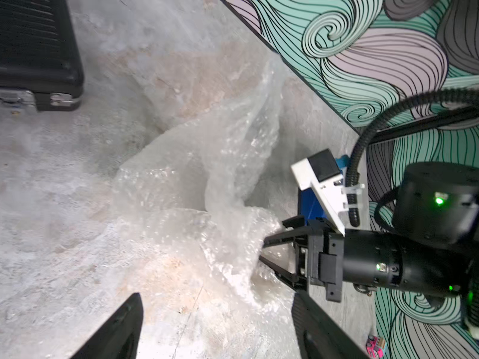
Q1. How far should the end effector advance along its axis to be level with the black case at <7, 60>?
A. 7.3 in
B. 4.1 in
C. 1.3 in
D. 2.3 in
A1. B. 4.1 in

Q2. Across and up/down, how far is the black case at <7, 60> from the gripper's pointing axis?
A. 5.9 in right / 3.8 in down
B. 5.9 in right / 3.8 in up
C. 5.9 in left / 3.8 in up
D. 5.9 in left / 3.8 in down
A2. C. 5.9 in left / 3.8 in up

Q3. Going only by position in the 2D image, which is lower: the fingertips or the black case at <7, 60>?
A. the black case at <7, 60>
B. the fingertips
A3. B. the fingertips

